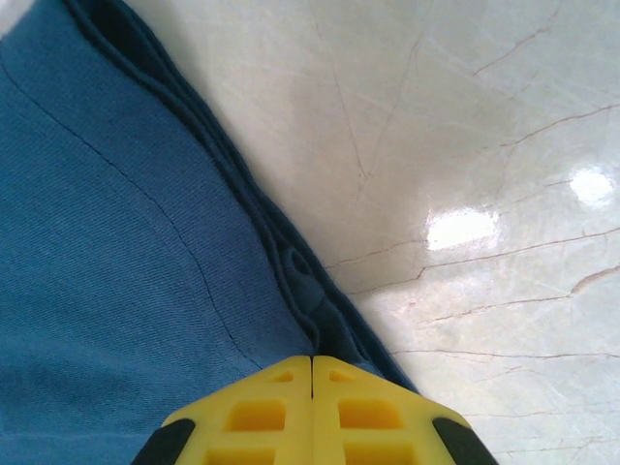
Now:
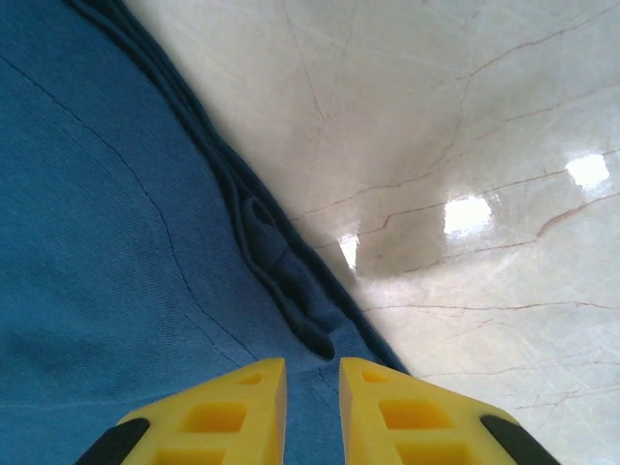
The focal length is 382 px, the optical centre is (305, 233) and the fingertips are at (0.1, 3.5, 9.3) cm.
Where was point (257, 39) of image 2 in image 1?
[304, 100]
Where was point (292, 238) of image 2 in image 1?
[326, 285]
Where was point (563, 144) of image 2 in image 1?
[603, 210]
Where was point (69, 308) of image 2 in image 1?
[95, 344]
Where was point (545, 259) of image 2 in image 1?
[578, 313]
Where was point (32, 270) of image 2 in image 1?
[58, 308]
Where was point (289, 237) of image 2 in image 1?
[324, 285]
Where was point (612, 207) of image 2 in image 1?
out of view
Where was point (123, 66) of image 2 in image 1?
[172, 127]
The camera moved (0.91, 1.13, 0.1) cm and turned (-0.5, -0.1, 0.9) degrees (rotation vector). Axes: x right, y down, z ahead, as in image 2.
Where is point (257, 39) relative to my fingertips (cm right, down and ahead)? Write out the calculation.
In image 1: (304, 100)
Lens distortion: small
Corrected for the turn = (304, 100) rotated by (0.5, 0.1, -0.9) degrees = (303, 96)
Shift in y = 96 - 39 = 57 px
Pixels from centre = 96 - 233 = -137 px
Depth = (focal length * move down - pixels from centre * move ahead) / shift = (382 * 1.13 - (-137) * 0.1) / 57 = (431.66 - (-13.7)) / 57 = 445.36 / 57 = 7.8 cm
Right of the camera = (x - centre x) * depth / focal length = (257 - 305) * 7.8 / 382 = -1.0 cm
Down from the camera = (y - centre y) * depth / focal length = (39 - 233) * 7.8 / 382 = -4.0 cm
Offset = (right, down, depth) - fingertips = (-1.0, -4.0, 7.8) - (0.1, 3.5, 9.3) = (-1.1, -7.5, -1.5) cm
If I closed now, would that point be between the fingertips? no
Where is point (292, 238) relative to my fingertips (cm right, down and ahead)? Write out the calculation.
In image 1: (326, 285)
Lens distortion: small
Corrected for the turn = (326, 285) rotated by (0.5, 0.1, -0.9) degrees = (327, 281)
Shift in y = 281 - 238 = 43 px
Pixels from centre = 281 - 233 = 48 px
Depth = (focal length * move down - pixels from centre * move ahead) / shift = (382 * 1.13 - 48 * 0.1) / 43 = (431.66 - 4.8) / 43 = 426.86 / 43 = 9.9 cm
Right of the camera = (x - centre x) * depth / focal length = (292 - 305) * 9.9 / 382 = -0.3 cm
Down from the camera = (y - centre y) * depth / focal length = (238 - 233) * 9.9 / 382 = 0.1 cm
Offset = (right, down, depth) - fingertips = (-0.3, 0.1, 9.9) - (0.1, 3.5, 9.3) = (-0.4, -3.4, 0.6) cm
If I closed now, would that point be between the fingertips? no
